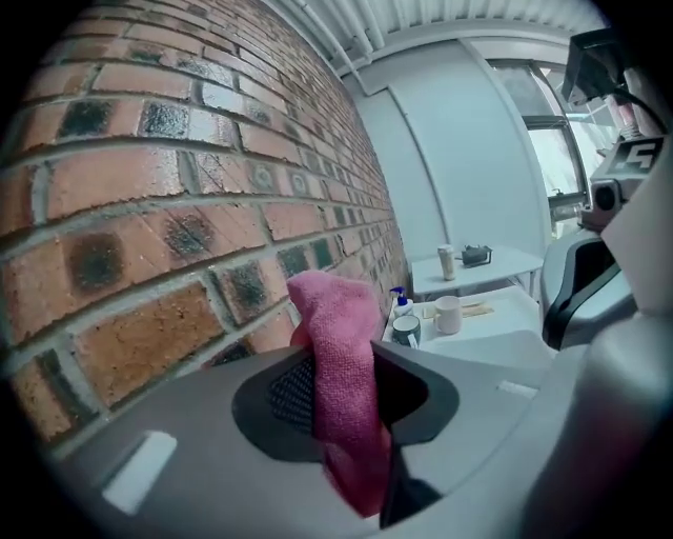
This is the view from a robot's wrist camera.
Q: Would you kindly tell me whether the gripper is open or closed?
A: The gripper is closed around a pink cloth.
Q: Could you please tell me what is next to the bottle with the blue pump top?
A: A dark mug with a light interior is next to the bottle with the blue pump top.
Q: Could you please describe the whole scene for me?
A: A gripper is holding a pink cloth in front of a brick wall. Behind it are white tables with mugs, a pump bottle and a few other items on them. There is a pale wall at the back, a window on the right and some dark and grey equipment near the right edge.
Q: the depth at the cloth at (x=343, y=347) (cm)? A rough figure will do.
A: 8 centimeters
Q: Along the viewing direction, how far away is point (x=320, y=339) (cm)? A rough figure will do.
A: 8 centimeters
